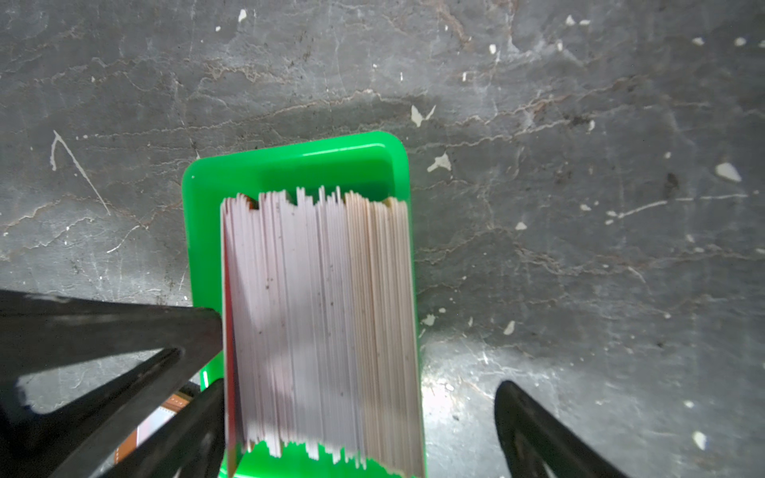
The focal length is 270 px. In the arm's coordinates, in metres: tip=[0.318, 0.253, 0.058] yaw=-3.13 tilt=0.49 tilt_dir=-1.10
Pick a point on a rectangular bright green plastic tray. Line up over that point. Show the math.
Rectangular bright green plastic tray: at (362, 163)
Where the gripper would land: (363, 393)
Offset right in the image ~ -0.002 m
Offset up in the image ~ 0.076 m
Image right, in the arm's axes = (cos(yaw), sin(yaw)) = (cos(-3.13), sin(-3.13)) = (-1.000, -0.012)
Image up, in the arm's axes = (-sin(yaw), cos(yaw)) = (0.012, -1.000)
Move = offset right * image right + offset up * image up = -0.002 * (-1.000, -0.012) + 0.076 * (0.012, -1.000) = (0.003, -0.076) m
New position = tip + move = (0.318, 0.253) + (0.003, -0.076) = (0.321, 0.177) m
Distance to move = sqrt(0.003**2 + (-0.076)**2) = 0.076 m
Lined up before the move (within 0.02 m)? 0.076 >= 0.02, so no
